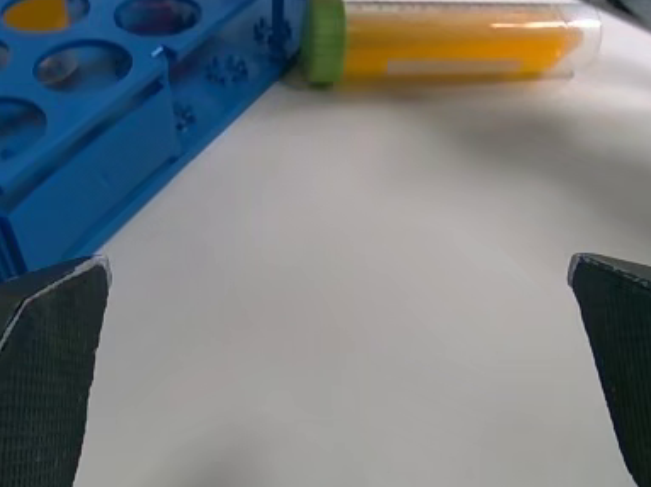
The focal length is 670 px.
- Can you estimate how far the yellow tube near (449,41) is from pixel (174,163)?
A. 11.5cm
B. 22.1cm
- A
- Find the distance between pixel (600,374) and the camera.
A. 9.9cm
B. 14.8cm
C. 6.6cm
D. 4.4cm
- A
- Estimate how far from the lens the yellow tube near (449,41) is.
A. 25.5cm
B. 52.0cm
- A
